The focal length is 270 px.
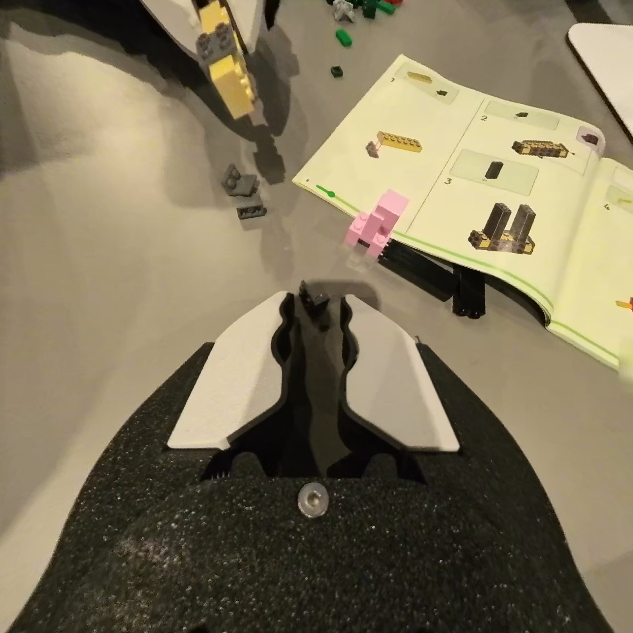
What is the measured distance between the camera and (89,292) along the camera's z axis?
0.144m

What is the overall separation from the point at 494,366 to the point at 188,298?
0.182 m

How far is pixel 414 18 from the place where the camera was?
256mm

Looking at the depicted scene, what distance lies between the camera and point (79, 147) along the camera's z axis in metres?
0.171

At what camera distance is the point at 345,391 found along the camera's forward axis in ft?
0.249

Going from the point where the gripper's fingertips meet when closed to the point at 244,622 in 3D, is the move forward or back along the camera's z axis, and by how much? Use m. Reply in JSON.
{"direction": "back", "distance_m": 0.106}

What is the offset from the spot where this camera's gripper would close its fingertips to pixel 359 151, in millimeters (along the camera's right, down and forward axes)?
(32, -112, 53)

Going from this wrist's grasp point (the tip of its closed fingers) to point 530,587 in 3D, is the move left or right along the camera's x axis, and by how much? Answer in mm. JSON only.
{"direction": "right", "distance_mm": 32}

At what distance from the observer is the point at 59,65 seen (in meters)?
0.189

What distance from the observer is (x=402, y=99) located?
21.8cm

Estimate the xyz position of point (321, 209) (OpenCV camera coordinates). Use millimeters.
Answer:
(3, -71, 177)

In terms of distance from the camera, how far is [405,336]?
97 mm

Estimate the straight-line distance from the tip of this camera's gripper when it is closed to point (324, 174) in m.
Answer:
0.099

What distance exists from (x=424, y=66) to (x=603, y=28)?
23.0 cm

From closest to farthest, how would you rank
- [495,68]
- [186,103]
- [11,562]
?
[11,562], [186,103], [495,68]

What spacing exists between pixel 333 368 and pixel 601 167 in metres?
0.275

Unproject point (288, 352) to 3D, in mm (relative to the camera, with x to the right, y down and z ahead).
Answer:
(-15, 20, 144)

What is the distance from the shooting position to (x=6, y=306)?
137 mm

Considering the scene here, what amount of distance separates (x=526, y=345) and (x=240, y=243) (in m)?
0.187

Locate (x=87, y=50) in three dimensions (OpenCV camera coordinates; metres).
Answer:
(-0.170, -0.197, 0.197)

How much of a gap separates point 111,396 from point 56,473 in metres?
0.037

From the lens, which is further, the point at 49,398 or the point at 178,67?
the point at 178,67

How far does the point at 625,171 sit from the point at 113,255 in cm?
38.3

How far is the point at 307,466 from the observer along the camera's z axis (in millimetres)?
130

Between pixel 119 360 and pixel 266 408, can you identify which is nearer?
pixel 266 408

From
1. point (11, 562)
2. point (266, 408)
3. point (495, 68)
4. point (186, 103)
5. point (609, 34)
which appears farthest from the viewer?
point (609, 34)
